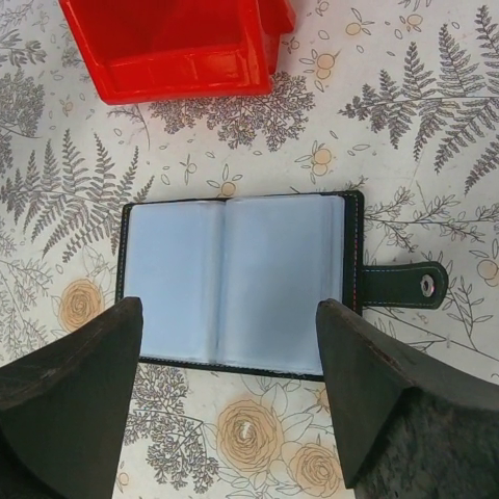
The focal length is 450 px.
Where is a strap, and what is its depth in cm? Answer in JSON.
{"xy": [409, 286], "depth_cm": 22.5}
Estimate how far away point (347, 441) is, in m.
0.11
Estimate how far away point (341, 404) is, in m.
0.12
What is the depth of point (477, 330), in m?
0.21
